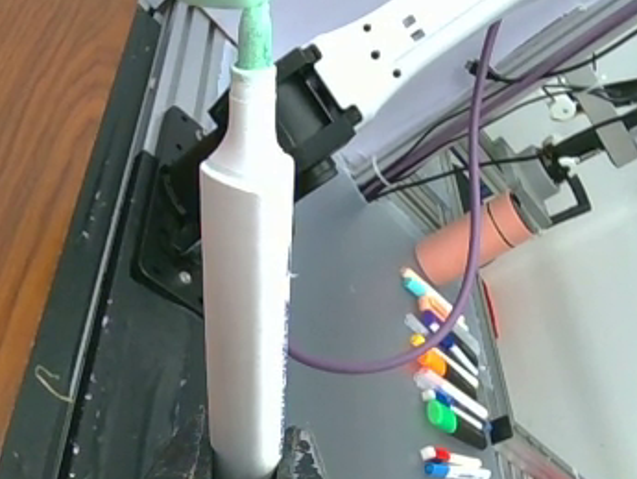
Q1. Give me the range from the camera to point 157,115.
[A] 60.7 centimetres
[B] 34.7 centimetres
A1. [A]

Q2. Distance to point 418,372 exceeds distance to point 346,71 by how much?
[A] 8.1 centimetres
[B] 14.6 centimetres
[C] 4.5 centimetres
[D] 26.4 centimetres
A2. [D]

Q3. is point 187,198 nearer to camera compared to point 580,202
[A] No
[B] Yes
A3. [B]

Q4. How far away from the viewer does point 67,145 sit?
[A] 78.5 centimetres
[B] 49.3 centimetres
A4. [B]

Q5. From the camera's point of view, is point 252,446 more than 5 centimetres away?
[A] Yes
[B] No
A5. [A]

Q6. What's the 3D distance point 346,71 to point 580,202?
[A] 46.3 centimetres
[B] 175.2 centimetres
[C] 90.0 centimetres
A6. [B]

